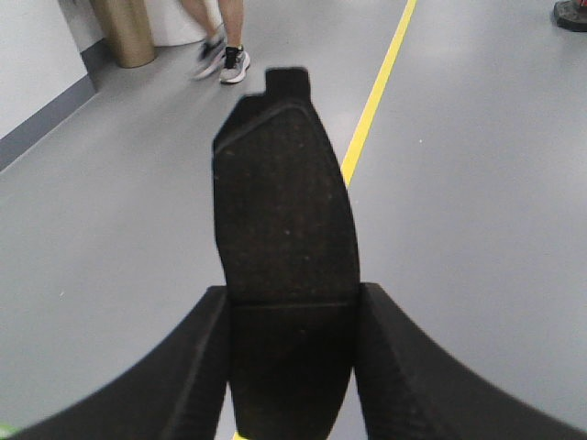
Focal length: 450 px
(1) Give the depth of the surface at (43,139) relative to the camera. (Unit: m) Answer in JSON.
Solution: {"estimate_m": 2.19}
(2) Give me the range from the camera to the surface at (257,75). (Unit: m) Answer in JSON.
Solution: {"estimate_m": 2.44}
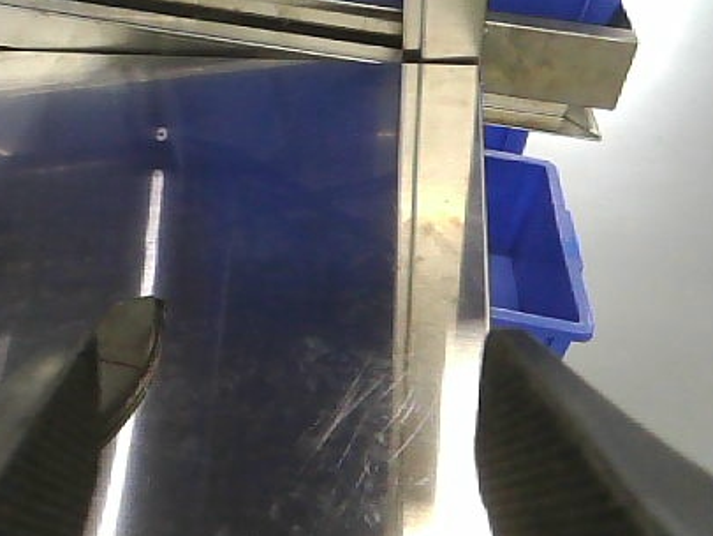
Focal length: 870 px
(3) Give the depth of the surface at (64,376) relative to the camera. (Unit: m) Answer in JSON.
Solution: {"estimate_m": 0.10}
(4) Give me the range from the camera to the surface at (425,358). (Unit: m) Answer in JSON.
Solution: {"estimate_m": 0.45}
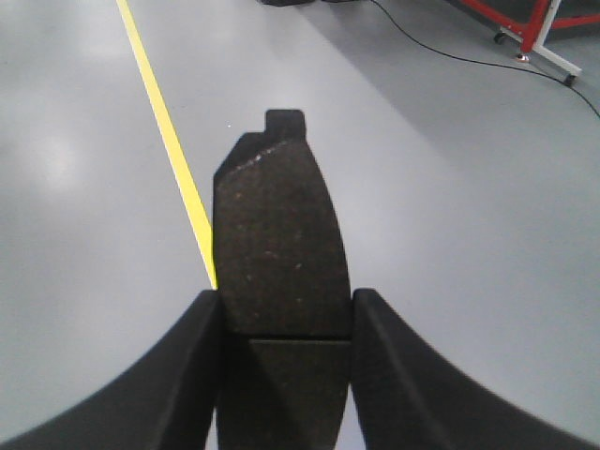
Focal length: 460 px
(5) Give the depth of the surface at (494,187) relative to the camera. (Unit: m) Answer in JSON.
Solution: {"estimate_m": 1.74}
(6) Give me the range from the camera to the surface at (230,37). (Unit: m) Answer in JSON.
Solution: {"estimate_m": 2.59}
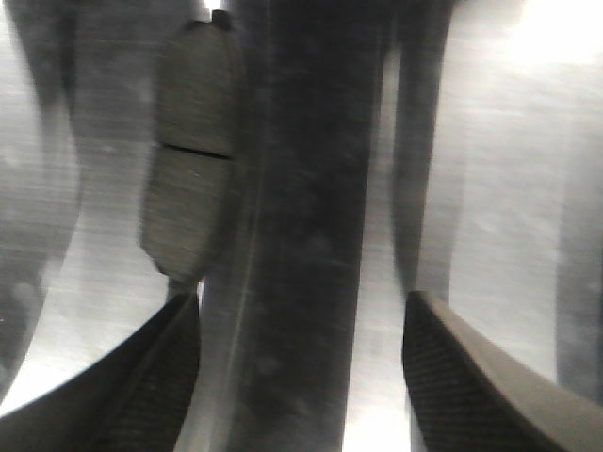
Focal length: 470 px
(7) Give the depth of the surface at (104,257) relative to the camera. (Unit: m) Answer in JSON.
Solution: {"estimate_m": 0.21}
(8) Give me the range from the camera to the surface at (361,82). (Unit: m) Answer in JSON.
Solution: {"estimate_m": 0.19}
